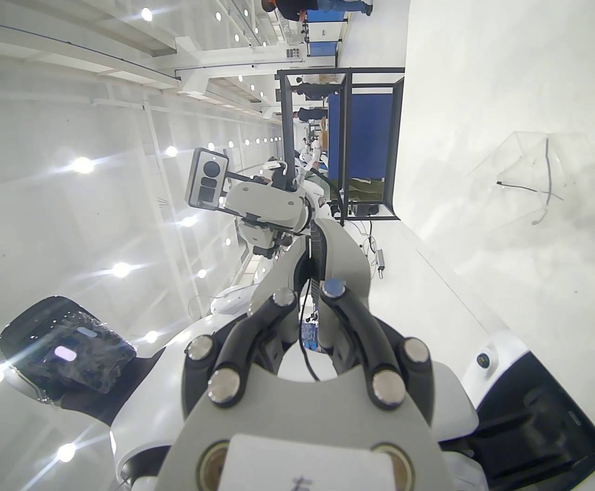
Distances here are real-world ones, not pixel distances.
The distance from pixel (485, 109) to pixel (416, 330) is 204 cm.
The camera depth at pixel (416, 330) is 194 cm.
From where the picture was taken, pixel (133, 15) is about 307 cm away.
